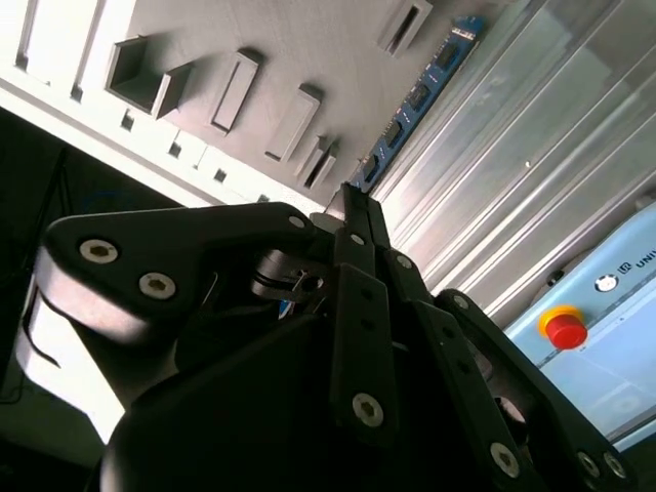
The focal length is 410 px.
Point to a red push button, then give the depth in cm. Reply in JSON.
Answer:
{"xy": [566, 329], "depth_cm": 32.6}

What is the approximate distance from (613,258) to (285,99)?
27.9 cm

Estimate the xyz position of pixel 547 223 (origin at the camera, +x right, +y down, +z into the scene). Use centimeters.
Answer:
(18.6, -1.6, 34.0)

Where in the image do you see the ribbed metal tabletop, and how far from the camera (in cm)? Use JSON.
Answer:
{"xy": [532, 133], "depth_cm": 30.1}

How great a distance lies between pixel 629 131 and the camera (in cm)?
29.7

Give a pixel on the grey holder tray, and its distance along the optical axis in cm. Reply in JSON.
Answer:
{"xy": [338, 60], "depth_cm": 27.5}

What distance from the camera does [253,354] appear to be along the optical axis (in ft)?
0.246

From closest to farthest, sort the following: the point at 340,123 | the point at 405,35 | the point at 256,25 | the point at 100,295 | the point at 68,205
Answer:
the point at 100,295
the point at 405,35
the point at 256,25
the point at 340,123
the point at 68,205

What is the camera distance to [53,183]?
1.171 m

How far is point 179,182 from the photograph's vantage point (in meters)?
0.340

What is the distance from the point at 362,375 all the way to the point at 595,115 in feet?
1.021

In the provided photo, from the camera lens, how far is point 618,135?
299 millimetres

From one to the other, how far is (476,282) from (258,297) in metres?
0.307

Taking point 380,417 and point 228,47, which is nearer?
point 380,417

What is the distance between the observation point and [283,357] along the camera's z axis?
3.05 inches

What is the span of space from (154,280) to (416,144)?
0.875 ft

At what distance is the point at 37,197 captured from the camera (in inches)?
48.81

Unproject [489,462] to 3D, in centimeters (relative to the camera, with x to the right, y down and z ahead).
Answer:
(2.7, 3.6, 6.6)

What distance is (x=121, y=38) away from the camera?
0.279 m

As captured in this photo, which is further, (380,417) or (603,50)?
(603,50)
